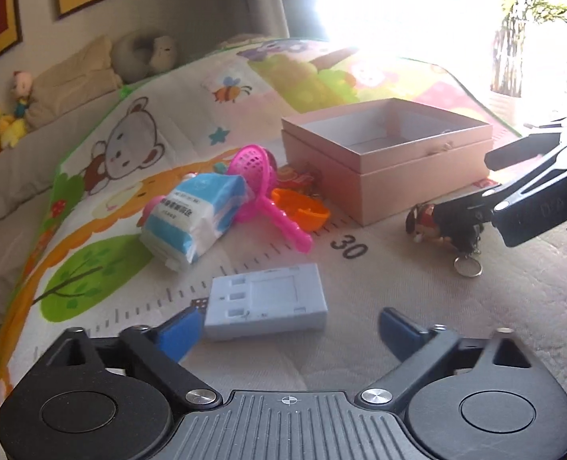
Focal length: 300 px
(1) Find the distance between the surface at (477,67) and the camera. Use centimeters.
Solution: 155.4 cm
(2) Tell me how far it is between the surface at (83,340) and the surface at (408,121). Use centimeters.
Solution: 46.9 cm
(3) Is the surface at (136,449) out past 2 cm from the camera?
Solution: yes
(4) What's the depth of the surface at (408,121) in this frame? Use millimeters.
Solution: 412 mm
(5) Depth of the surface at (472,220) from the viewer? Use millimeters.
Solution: 140 mm
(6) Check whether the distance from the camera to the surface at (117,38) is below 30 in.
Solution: no
